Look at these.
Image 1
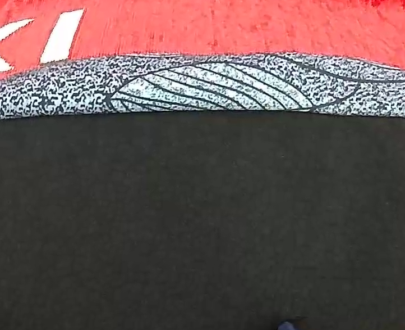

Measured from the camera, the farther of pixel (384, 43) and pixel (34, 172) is pixel (384, 43).
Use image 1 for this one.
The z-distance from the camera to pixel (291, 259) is 11.8 centimeters.
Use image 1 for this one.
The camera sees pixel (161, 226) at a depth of 11.7 centimeters.
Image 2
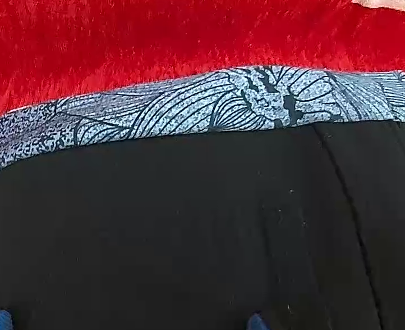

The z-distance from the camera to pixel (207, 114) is 14.8 centimeters.
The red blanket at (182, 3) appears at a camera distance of 24.0 centimeters.
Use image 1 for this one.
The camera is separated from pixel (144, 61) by 13.5 centimeters.
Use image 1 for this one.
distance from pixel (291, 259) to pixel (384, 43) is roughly 19.0 centimeters
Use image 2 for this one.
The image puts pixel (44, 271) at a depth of 10.8 centimeters.
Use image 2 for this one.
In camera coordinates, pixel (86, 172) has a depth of 13.1 centimeters.
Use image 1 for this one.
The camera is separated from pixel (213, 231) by 11.8 centimeters.
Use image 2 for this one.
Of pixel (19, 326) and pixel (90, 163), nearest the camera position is pixel (19, 326).
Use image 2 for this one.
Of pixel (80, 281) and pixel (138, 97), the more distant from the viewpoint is pixel (138, 97).
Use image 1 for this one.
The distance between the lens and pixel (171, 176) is 12.5 centimeters.
